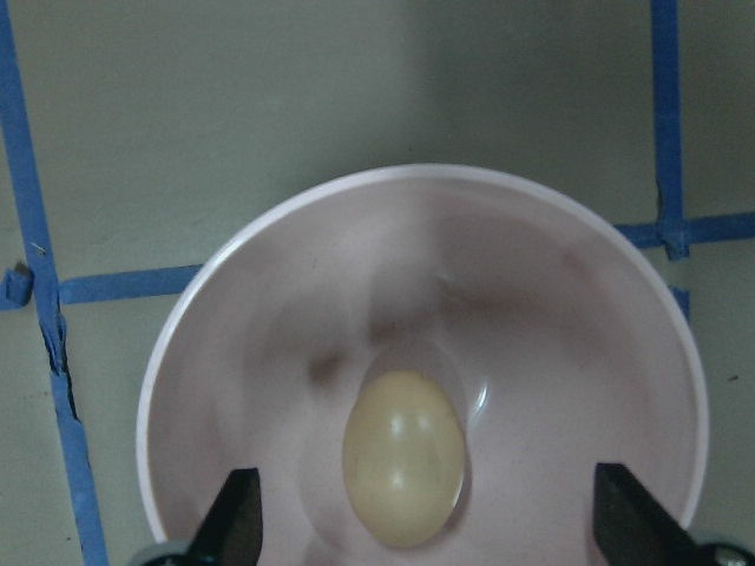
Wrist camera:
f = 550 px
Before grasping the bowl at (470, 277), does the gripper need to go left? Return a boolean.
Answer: false
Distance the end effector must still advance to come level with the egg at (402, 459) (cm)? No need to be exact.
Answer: 2 cm
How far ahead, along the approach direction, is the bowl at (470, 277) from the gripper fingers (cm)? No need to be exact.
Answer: 4 cm
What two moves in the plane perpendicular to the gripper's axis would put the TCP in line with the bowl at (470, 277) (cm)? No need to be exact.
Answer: right: 2 cm; up: 6 cm
